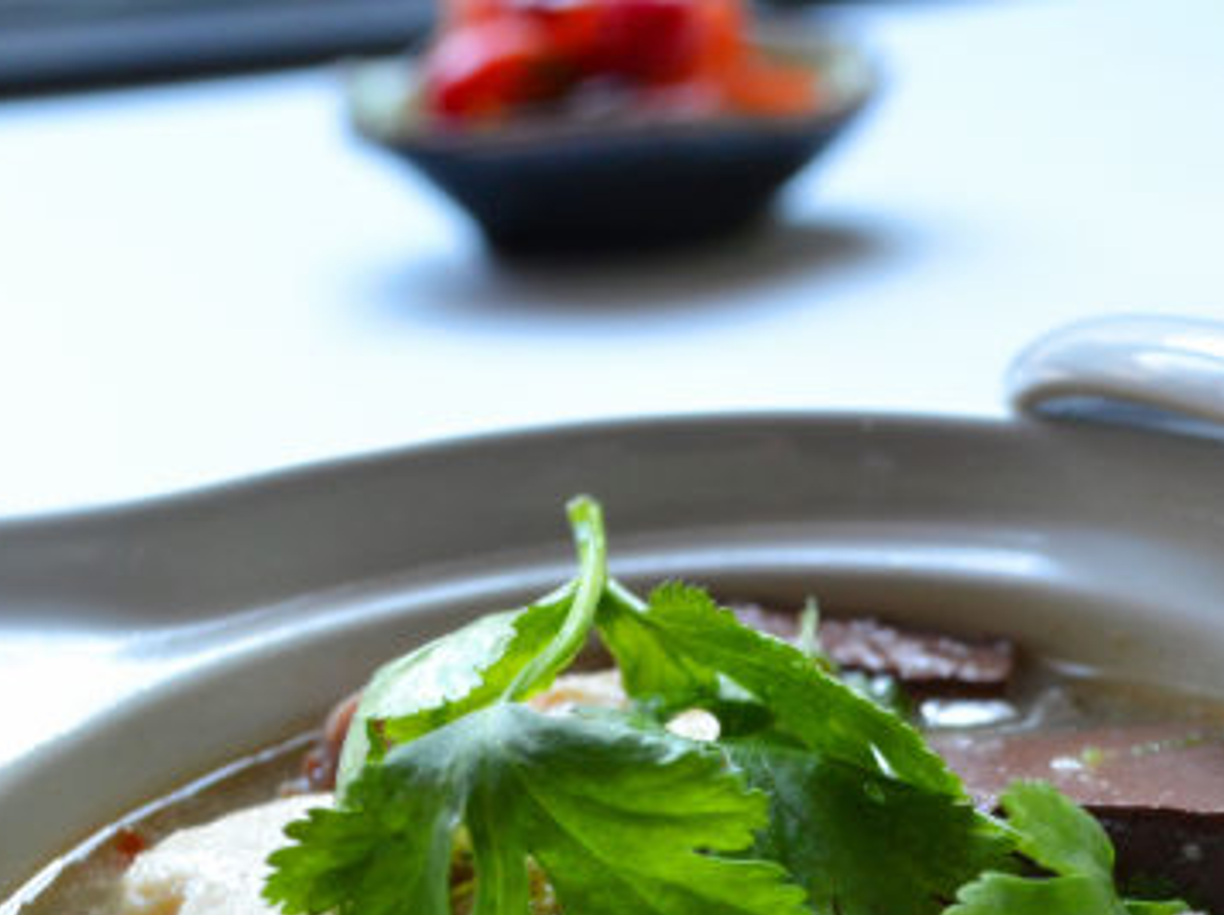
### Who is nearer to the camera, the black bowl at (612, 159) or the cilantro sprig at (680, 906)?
The cilantro sprig is the nearer one.

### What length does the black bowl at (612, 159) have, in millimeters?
75 millimeters, roughly.

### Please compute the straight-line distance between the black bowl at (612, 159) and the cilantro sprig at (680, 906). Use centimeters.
It's about 31.2 centimeters.

